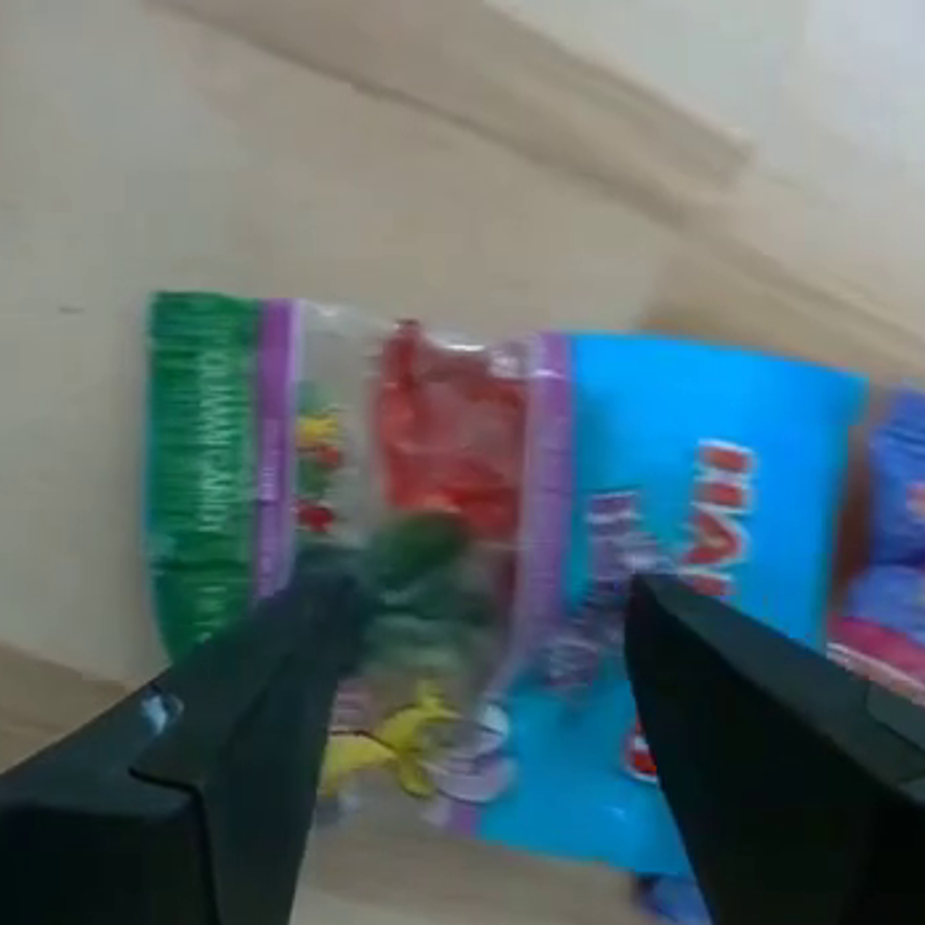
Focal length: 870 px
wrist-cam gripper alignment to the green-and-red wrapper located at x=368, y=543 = left: 1.7 centimetres / up: 0.9 centimetres
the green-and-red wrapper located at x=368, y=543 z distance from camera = 10.8 centimetres
